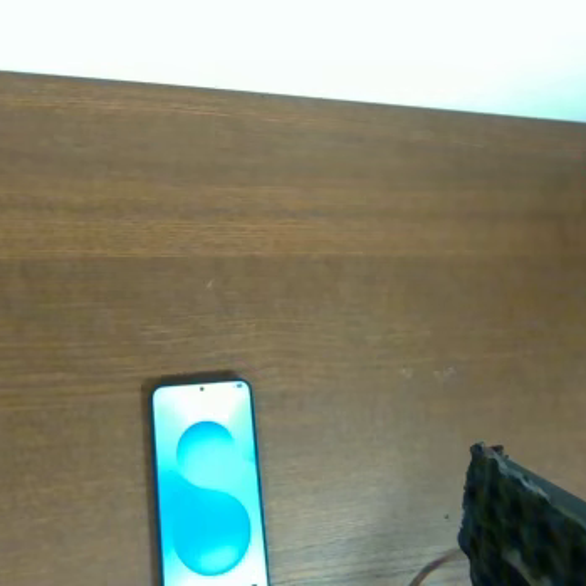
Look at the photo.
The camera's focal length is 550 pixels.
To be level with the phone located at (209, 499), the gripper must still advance 0.20 metres.
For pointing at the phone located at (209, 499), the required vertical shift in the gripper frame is down.
